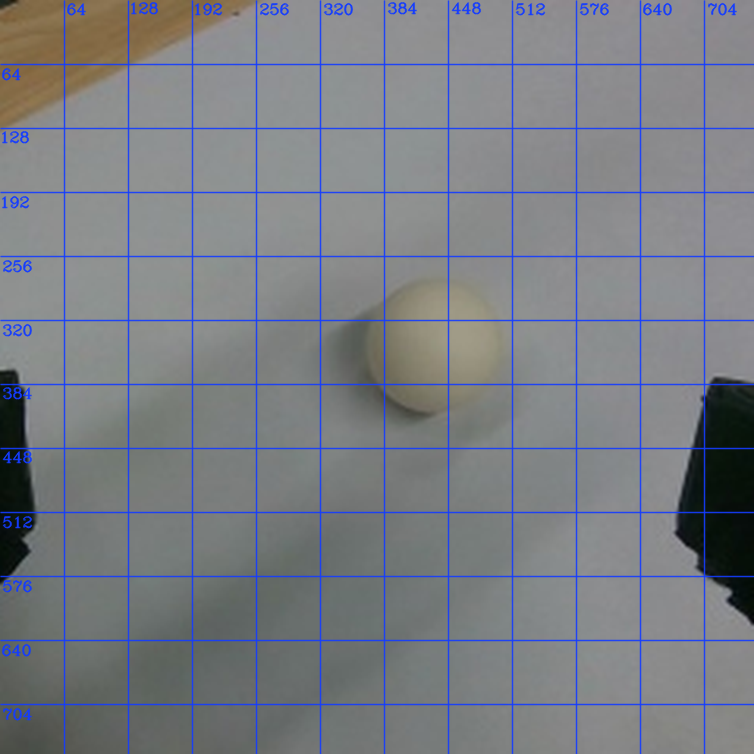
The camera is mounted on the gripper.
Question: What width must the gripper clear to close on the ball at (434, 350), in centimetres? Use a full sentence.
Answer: Edge to edge, the ball at (434, 350) spans 3.9 cm.

